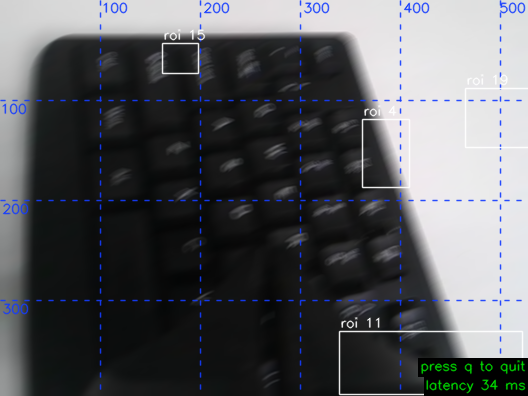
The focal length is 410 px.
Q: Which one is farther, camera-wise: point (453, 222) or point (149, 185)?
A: Point (453, 222)
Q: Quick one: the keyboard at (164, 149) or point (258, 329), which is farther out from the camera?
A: The keyboard at (164, 149)
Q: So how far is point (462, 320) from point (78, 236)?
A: Approx. 16.7 centimetres
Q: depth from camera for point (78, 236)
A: Approx. 13.8 centimetres
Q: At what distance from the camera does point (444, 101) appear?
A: Approx. 23.5 centimetres
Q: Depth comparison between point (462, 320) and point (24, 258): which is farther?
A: Point (462, 320)
